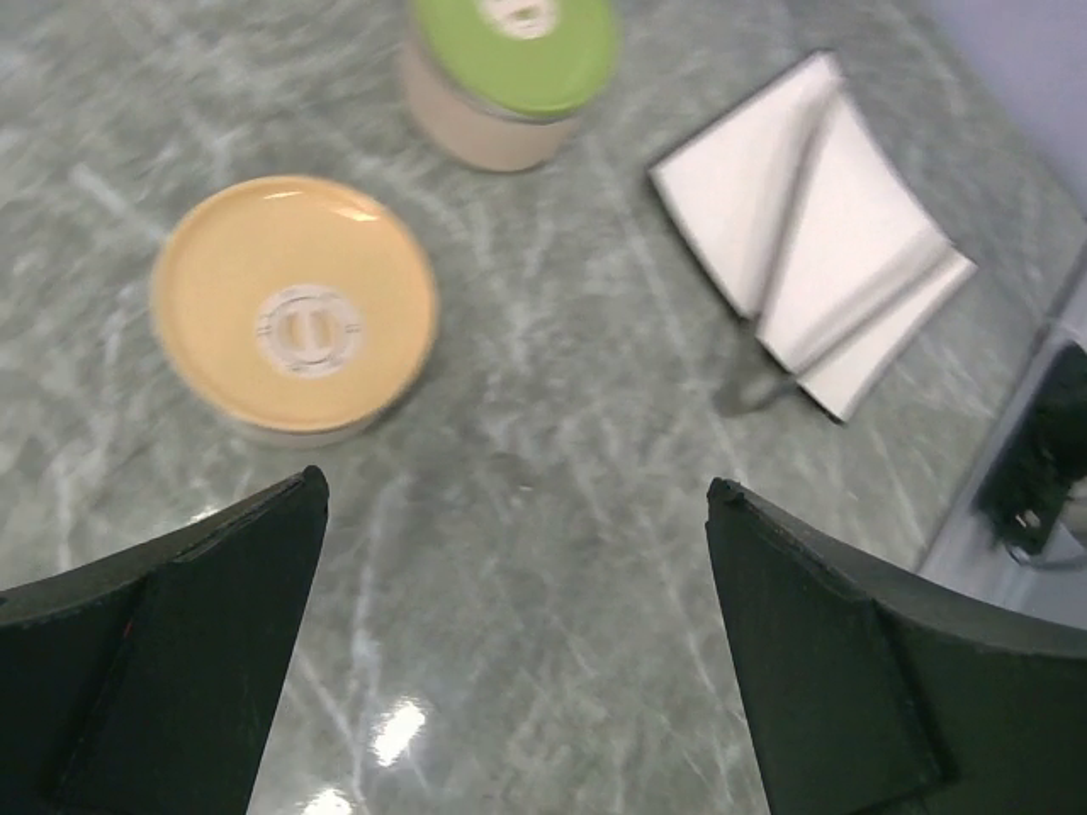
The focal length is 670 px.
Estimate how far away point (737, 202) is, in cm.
46.1
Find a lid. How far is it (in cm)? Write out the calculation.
Location: (296, 297)
Edge pixels: (152, 304), (435, 304)
Size in the image = 435 − 152 = 283 px
True size ≈ 11.6 cm
Depth = focal length × true size / size in the image = 670 × 11.6 / 283 = 27.5 cm
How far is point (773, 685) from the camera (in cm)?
10.7
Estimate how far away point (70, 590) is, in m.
0.082
